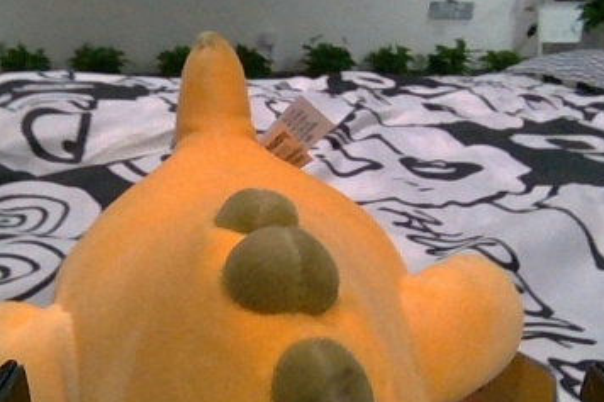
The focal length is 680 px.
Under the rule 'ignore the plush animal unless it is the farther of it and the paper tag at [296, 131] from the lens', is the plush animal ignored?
yes
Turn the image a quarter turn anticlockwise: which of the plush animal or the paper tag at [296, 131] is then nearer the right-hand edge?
the plush animal
